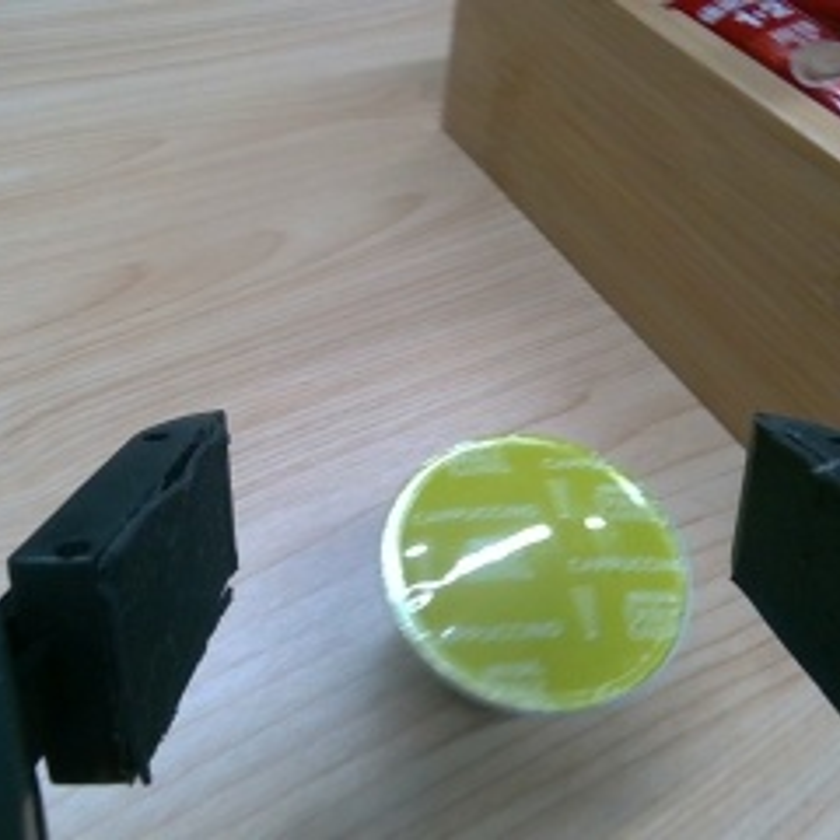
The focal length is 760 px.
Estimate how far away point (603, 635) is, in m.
0.122
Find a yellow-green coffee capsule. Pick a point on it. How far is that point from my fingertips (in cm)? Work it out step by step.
Where the fingertips would meet: at (478, 470), depth ≈ 11.4 cm
Yellow-green coffee capsule: at (533, 572), depth ≈ 12.8 cm
Ahead = object depth − fingertip depth = 12.8 − 11.4 = 1.4 cm
Right of the fingertips ≈ 1.1 cm
Down from the fingertips ≈ 1.8 cm
Distance = √(ahead² + right² + down²) = √(1.4² + 1.1² + 1.8²) = 2.5 cm
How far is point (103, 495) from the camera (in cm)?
7.3
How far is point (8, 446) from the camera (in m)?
0.178
